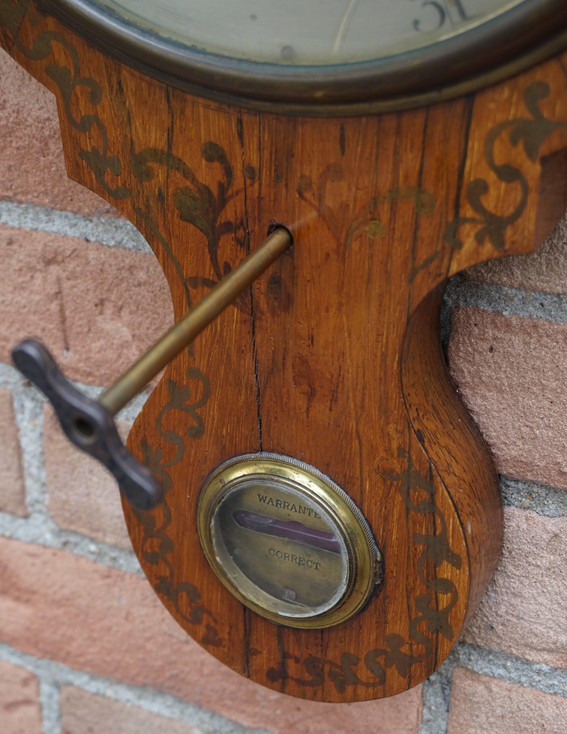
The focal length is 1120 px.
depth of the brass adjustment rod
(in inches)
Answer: 10.7 inches.
